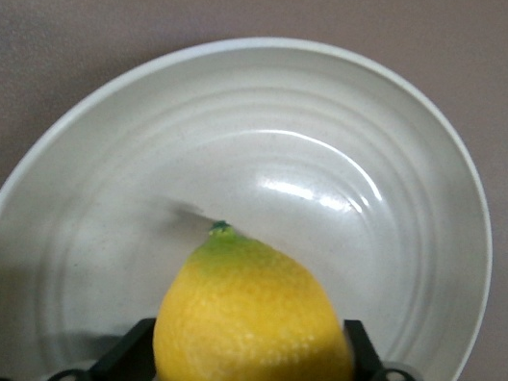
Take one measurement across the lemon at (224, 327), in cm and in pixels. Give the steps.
Real size ≈ 5.5 cm
Edges: (155, 327), (341, 327)
Apparent size = 341 - 155 = 186 px
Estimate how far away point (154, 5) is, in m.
0.125
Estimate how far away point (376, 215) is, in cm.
16.2
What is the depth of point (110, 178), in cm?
12.2
